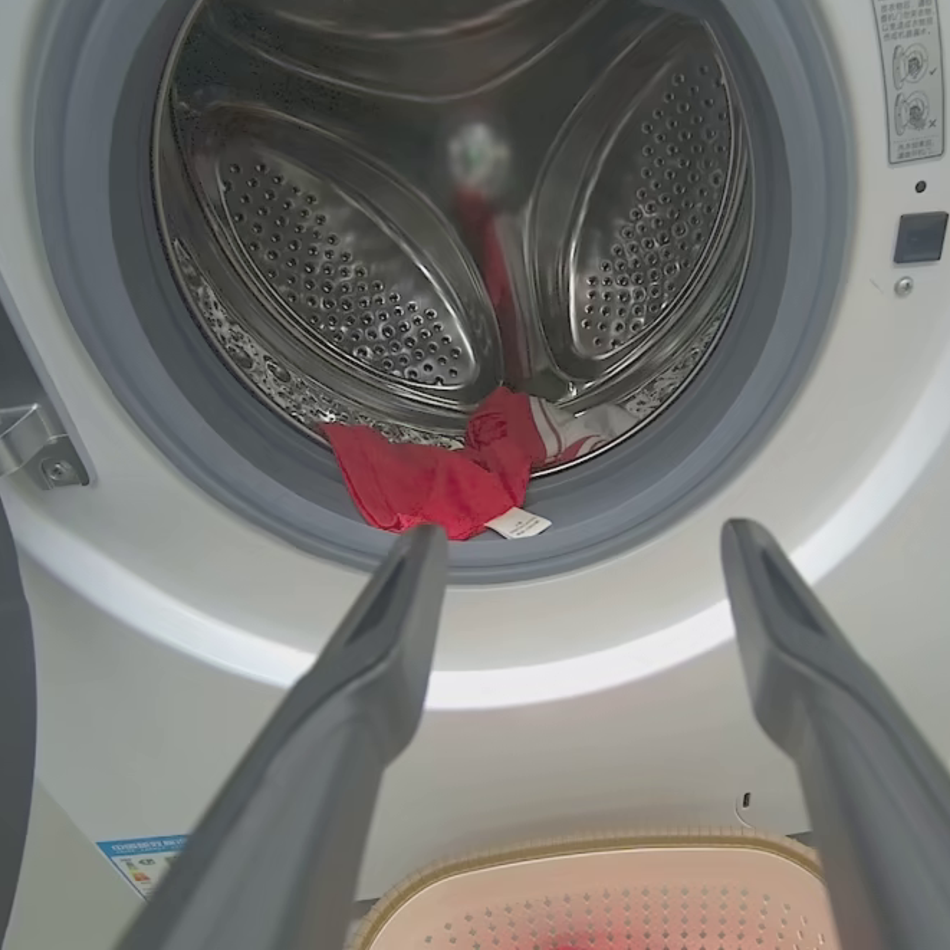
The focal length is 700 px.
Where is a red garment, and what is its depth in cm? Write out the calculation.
Location: (416, 485)
Edge pixels: (349, 492), (544, 449)
Apparent span = √((544 - 349)² + (492 - 449)²) = 200 px
Physical span ≈ 9.9 cm
Distance = focal length · physical span / apparent span = 700 · 9.9 / 200 = 34.6 cm
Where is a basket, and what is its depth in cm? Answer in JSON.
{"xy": [677, 890], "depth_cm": 42.1}
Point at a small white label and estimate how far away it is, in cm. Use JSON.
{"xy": [518, 523], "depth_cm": 37.1}
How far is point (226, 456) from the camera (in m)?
0.33
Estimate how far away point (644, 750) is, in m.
0.46
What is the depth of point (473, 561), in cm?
37.8
